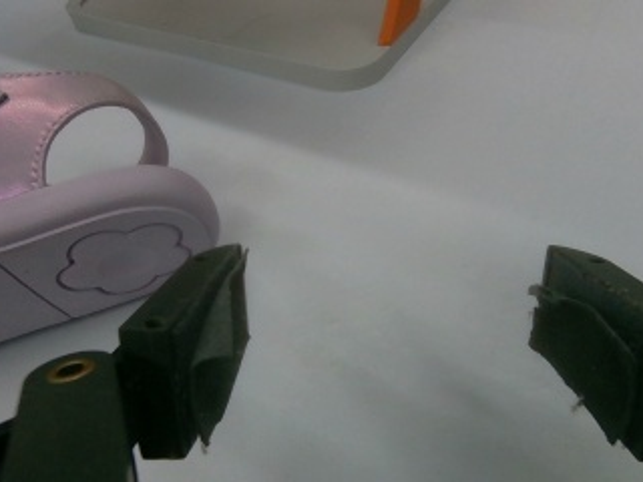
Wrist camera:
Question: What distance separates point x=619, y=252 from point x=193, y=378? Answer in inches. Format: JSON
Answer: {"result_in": 5.8}

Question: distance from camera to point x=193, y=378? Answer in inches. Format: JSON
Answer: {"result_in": 2.8}

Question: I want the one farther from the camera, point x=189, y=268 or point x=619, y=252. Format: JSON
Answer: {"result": "point x=619, y=252"}

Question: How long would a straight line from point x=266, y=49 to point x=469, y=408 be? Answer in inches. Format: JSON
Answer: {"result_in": 8.3}

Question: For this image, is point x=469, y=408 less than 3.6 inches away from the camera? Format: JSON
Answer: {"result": false}

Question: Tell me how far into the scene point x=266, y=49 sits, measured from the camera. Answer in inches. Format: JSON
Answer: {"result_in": 9.7}

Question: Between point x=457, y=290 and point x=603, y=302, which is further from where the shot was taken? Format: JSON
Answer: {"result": "point x=457, y=290"}

